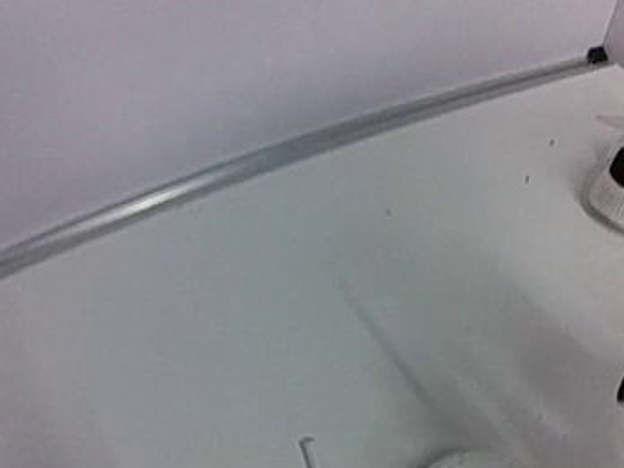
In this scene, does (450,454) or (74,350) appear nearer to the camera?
(450,454)

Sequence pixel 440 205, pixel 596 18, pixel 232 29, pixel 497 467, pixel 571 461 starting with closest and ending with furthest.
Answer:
pixel 497 467 → pixel 571 461 → pixel 232 29 → pixel 440 205 → pixel 596 18

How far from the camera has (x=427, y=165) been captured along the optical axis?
1.940ft

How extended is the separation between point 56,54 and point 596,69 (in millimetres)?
668

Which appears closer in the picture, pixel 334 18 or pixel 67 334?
pixel 67 334

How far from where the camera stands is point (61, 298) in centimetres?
47.6

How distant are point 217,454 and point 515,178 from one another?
388 millimetres

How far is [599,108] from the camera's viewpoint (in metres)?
0.682

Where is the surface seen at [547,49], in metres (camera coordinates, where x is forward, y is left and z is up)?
(0.761, -0.313, 0.256)

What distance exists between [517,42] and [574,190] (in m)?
0.246

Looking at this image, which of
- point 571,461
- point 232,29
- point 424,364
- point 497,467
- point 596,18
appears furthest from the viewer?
point 596,18

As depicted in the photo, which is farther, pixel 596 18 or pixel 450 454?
pixel 596 18

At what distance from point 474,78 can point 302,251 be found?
362 millimetres

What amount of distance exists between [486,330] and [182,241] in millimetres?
265

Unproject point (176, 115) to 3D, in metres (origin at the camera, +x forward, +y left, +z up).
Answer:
(0.547, 0.124, 0.109)

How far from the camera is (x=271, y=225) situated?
53.3cm

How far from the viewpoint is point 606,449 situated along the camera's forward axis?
1.274 feet

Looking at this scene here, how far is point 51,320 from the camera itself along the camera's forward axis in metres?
0.461

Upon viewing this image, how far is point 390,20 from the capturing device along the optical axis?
599 millimetres

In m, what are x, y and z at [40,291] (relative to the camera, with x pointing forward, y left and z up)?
(0.481, 0.230, -0.044)

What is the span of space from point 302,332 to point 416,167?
0.730 feet

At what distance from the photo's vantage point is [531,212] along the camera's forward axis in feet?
1.814

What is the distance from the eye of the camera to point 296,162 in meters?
0.593
